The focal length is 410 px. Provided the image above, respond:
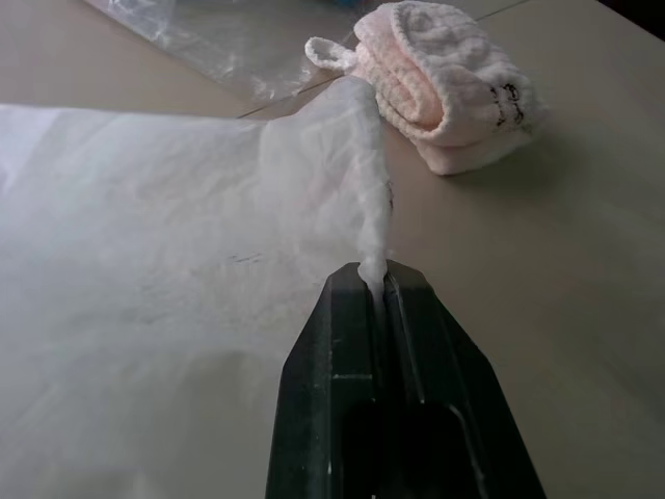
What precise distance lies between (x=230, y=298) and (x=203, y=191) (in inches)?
1.87

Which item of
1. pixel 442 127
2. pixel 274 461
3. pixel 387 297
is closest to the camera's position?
pixel 274 461

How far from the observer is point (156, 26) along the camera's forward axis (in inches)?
11.68

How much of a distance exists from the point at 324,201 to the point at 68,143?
0.120m

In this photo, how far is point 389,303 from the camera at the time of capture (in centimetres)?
7.4

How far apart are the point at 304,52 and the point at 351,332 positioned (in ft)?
1.002

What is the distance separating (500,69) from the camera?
24.9cm

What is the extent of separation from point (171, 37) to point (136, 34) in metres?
0.024

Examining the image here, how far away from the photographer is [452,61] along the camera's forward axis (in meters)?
0.244

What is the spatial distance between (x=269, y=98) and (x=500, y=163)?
0.163 m

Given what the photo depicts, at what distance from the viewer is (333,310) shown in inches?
2.73

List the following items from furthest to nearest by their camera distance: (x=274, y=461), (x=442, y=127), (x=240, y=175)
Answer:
(x=442, y=127) → (x=240, y=175) → (x=274, y=461)

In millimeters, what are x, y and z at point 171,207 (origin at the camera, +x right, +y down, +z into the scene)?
(-54, -15, 138)

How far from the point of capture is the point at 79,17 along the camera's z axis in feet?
0.928

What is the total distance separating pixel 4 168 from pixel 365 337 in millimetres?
170

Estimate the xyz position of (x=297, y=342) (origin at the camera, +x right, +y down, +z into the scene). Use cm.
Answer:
(-0.6, 1.5, 6.8)

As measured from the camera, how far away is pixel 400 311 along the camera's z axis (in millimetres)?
69

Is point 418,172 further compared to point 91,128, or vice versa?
point 418,172

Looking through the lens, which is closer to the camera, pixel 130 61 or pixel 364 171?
pixel 364 171

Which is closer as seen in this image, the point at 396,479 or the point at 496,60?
the point at 396,479

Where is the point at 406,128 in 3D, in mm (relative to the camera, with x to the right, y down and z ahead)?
(45, -75, 249)

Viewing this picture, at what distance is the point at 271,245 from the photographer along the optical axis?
12.7 cm

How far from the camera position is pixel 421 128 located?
240 millimetres
